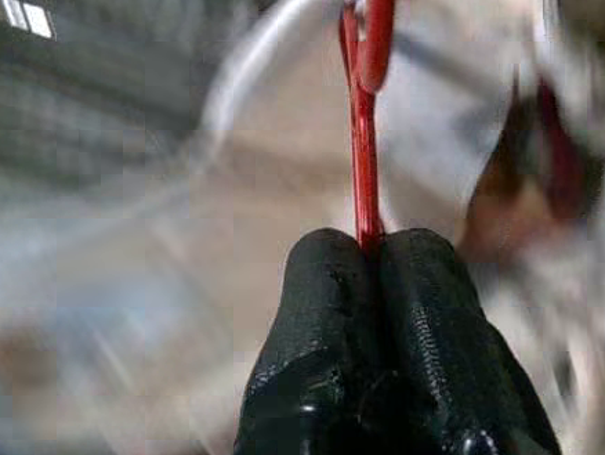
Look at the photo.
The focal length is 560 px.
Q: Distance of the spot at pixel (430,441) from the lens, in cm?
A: 6.0
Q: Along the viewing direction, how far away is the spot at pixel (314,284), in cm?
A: 7.4
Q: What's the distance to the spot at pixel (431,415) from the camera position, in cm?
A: 6.0
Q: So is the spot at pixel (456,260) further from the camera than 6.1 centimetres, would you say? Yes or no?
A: Yes
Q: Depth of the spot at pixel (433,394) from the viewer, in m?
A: 0.061
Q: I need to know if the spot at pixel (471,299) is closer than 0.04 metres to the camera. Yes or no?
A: No
